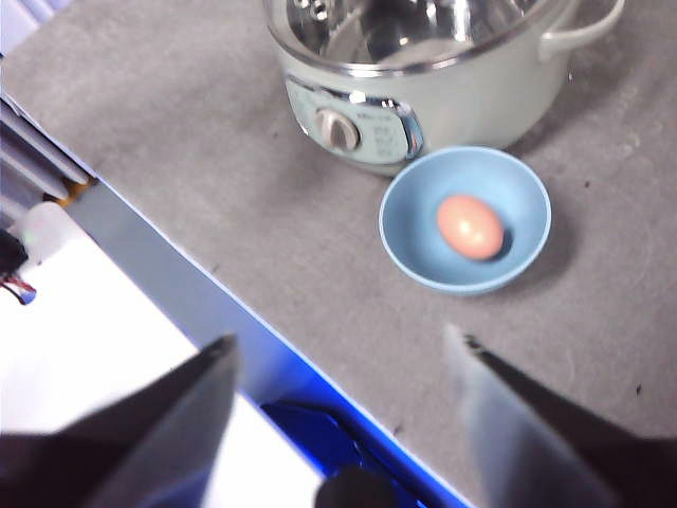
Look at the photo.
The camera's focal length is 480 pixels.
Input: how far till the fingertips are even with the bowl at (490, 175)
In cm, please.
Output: 25.4
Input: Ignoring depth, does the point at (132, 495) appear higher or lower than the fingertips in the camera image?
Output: lower
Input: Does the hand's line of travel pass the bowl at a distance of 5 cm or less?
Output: no
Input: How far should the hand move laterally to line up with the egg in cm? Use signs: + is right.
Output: 9.3
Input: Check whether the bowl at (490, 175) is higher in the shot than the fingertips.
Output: yes
